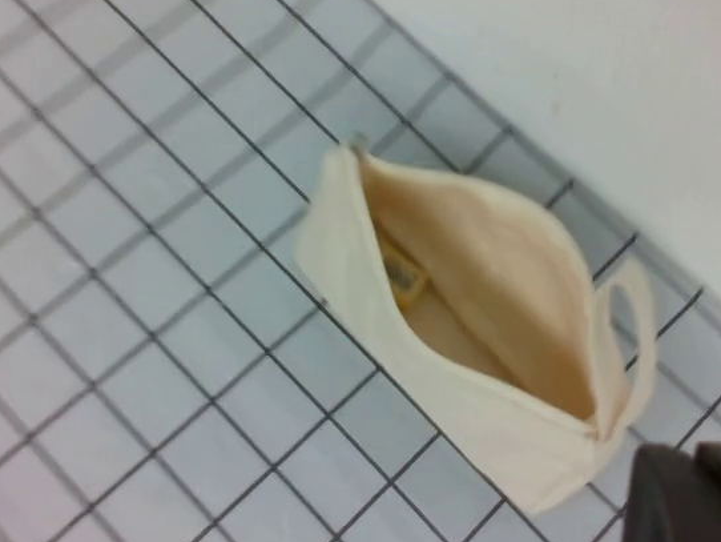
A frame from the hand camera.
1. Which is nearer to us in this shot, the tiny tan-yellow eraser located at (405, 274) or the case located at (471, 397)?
Looks like the case.
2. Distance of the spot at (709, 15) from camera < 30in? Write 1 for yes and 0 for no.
1
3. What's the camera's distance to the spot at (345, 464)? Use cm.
I'd say 45.2cm.
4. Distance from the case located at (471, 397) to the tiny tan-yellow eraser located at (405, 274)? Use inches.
They're about 4.4in apart.
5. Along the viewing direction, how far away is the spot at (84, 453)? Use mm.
Maybe 437mm.
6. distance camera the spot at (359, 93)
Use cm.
Its depth is about 53.7cm.
